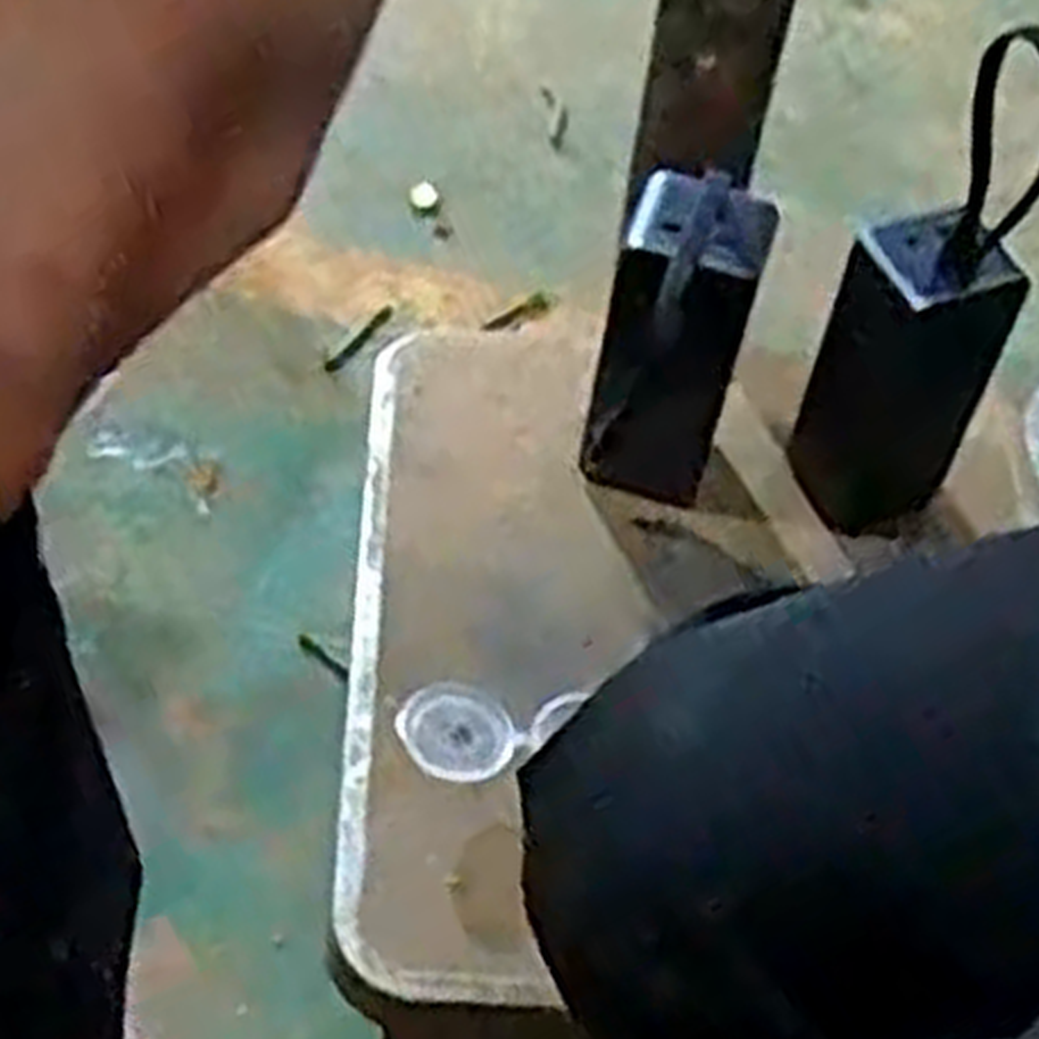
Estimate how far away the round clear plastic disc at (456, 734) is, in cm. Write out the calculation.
Endpoints: (394, 733), (522, 733)
Actual span ≈ 4.8 cm
Apparent span = 522 − 394 = 128 px
Focal length ≈ 1650 px
Distance = focal length × actual span / apparent span = 1650 × 4.8 / 128 = 61.9 cm
